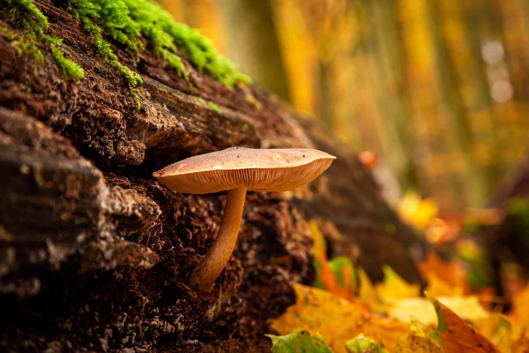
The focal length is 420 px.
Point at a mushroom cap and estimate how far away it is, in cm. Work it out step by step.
Position in the image: (244, 169)
Edge pixels: (154, 175), (335, 158)
Apparent size = √((335 − 154)² + (175 − 158)²) = 182 px
Actual size ≈ 7.6 cm
Depth = focal length × actual size / apparent size = 420 × 7.6 / 182 = 17.5 cm
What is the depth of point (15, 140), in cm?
13.9
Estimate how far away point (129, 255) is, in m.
0.157
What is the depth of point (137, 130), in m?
0.189
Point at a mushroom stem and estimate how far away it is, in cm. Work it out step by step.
Position in the image: (219, 243)
Edge pixels: (199, 290), (245, 188)
Apparent size = √((245 − 199)² + (290 − 188)²) = 112 px
Actual size ≈ 5.0 cm
Depth = focal length × actual size / apparent size = 420 × 5.0 / 112 = 18.8 cm
